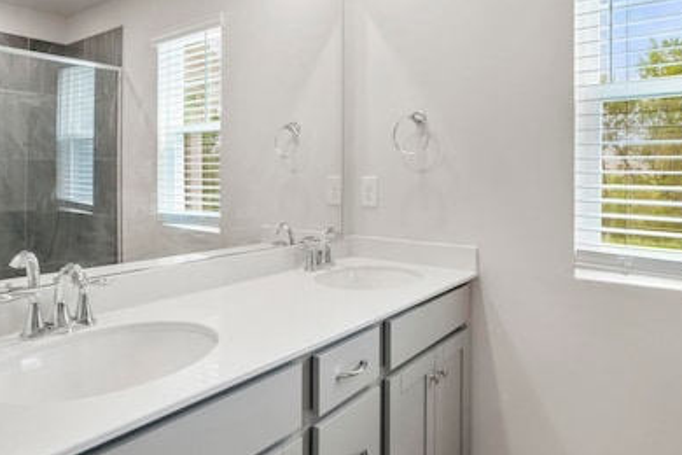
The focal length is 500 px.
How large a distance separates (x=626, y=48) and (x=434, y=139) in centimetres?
70

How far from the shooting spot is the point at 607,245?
65.6 inches

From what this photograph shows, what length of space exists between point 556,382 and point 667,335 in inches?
14.9

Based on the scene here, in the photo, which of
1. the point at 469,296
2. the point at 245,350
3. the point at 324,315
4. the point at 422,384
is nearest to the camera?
the point at 245,350

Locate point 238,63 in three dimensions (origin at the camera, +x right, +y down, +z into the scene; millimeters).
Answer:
(-363, -585, 1757)

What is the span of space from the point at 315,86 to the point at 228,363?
1351 mm

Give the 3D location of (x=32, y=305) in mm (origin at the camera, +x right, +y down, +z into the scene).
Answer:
(-689, 170, 1150)

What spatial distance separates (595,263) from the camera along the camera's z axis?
1.67 meters

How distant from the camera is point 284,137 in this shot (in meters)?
1.95

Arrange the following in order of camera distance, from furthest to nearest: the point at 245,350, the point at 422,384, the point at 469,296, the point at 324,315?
the point at 469,296 → the point at 422,384 → the point at 324,315 → the point at 245,350

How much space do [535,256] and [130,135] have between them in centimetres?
136

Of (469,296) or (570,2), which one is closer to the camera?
(570,2)

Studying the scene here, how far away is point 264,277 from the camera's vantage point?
1.85m

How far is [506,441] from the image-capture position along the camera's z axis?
1.85m

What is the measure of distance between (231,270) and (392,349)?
62cm

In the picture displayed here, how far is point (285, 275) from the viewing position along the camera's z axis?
1893 mm

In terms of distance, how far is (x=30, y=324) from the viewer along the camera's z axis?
3.78 ft

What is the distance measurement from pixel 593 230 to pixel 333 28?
50.9 inches

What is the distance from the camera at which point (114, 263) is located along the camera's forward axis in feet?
4.70

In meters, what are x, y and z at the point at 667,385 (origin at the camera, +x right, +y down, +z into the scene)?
(0.97, 0.47, 1.54)

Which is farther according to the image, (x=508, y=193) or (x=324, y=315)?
(x=508, y=193)

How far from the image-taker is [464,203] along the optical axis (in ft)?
6.16

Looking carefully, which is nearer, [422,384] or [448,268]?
[422,384]
